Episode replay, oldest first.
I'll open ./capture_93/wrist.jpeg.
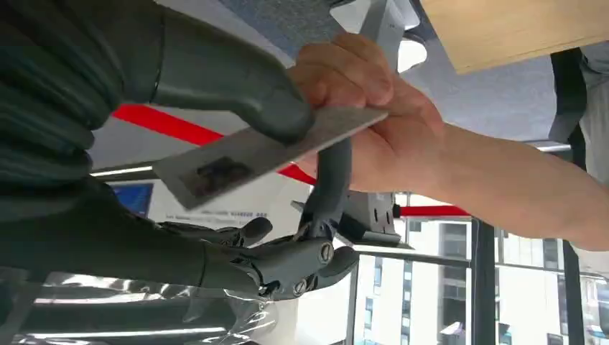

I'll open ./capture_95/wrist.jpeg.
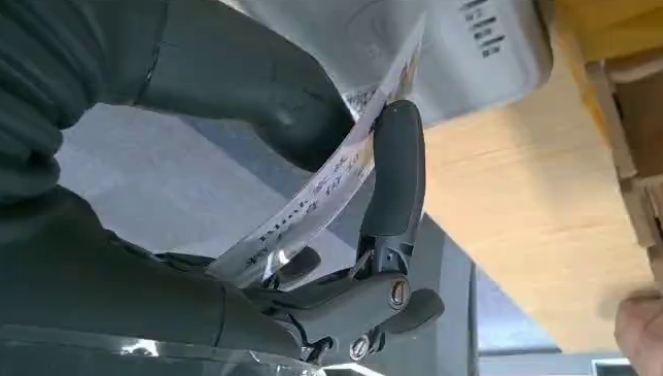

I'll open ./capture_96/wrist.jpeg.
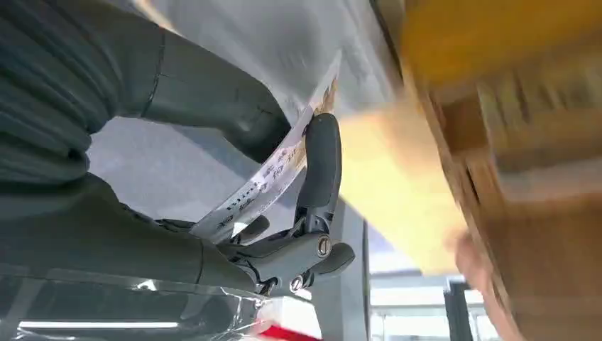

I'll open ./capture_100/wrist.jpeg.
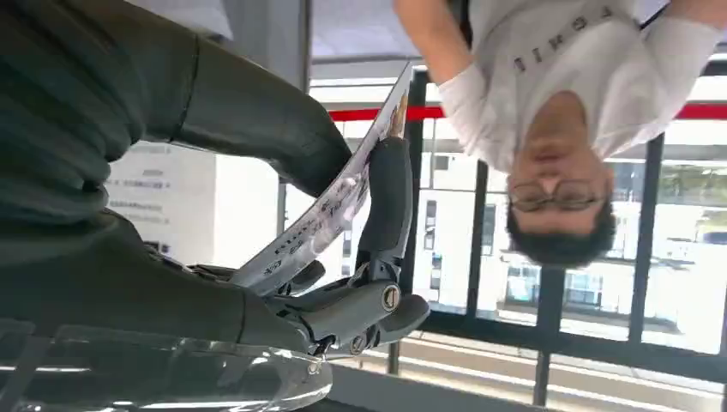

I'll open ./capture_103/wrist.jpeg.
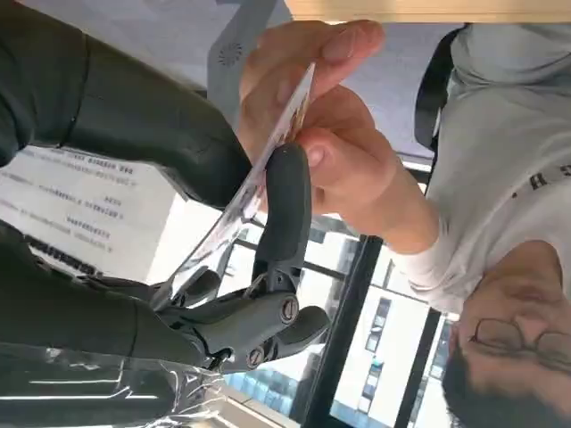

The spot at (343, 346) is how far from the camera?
10.6 feet
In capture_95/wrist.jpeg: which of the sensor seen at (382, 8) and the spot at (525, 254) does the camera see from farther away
the spot at (525, 254)
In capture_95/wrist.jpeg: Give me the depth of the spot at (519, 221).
0.9 feet
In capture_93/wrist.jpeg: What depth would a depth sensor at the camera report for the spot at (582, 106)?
2.3 feet
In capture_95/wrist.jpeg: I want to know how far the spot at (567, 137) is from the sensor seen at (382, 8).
0.4 feet
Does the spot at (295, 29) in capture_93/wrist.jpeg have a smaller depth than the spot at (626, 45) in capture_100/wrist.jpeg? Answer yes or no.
no
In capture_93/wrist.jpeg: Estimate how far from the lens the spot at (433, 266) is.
11.0 feet
